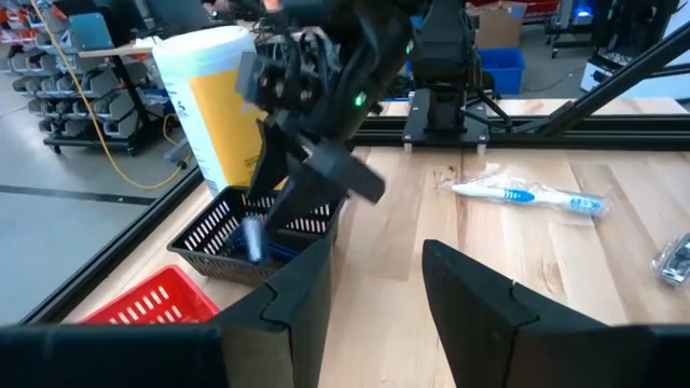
- So how far away from us is the surface at (203, 248) in this picture in centimetres? Roughly is fine.
- 38 cm.
- Which of these two is further from the camera: the surface at (410, 238), the surface at (28, 186)?
- The surface at (28, 186).
- Along the viewing direction, how far away is the surface at (348, 210) in centimetres? Roughly is fine.
- 44 cm.
- Which sits closer to the camera, the surface at (589, 52) or the surface at (250, 303), in this frame?
- The surface at (250, 303).
- How far off is the surface at (589, 52) from the surface at (348, 210) in centimetres? Roughly is fine.
- 382 cm.
- Depth of the surface at (588, 251) from the viewer in centimetres? Roughly is fine.
- 34 cm.
- I want to know how far the surface at (28, 186) is from the surface at (203, 248). (Unit: centimetres) Roughly is fine.
- 298 cm.
